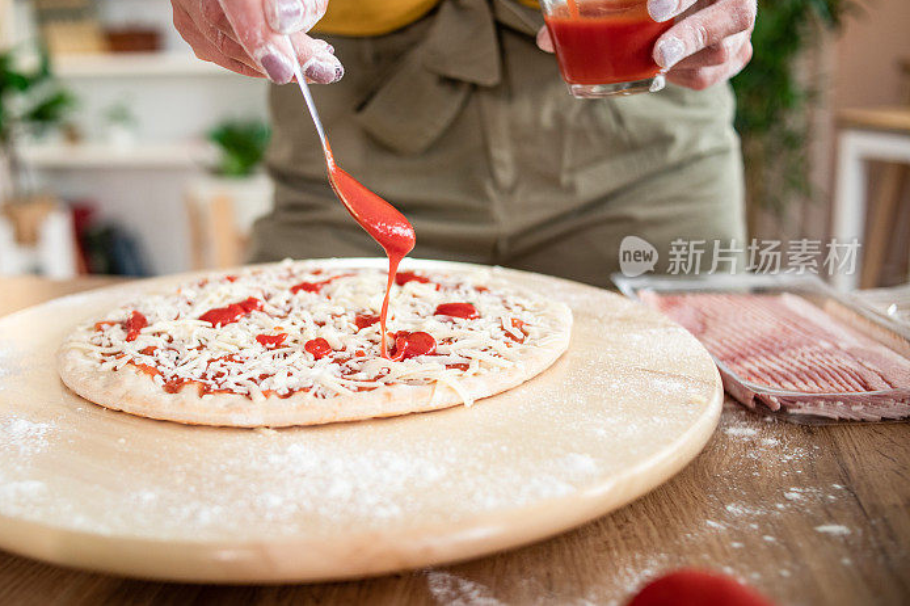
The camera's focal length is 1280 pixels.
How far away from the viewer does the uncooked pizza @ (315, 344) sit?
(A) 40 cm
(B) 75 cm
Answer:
(B)
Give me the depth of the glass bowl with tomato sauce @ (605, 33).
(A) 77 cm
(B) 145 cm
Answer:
(A)
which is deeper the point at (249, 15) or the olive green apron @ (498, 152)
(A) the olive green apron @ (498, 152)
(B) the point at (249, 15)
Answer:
(A)
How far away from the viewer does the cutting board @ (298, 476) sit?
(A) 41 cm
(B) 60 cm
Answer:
(B)
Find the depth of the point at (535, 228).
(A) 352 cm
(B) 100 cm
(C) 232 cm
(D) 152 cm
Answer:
(B)
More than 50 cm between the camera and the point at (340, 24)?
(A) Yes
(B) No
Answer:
(A)
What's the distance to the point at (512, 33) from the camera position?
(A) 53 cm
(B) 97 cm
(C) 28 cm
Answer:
(B)
